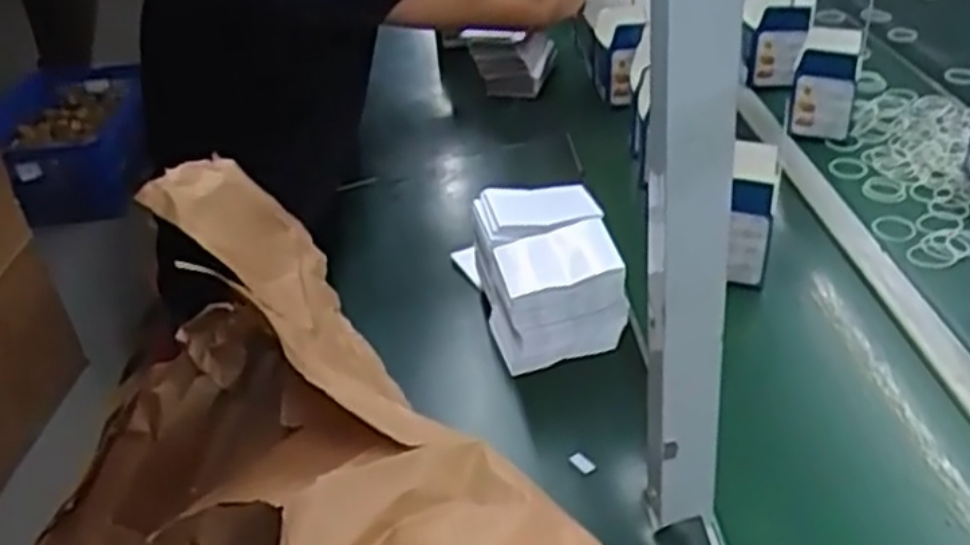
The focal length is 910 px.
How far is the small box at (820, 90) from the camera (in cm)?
119.3
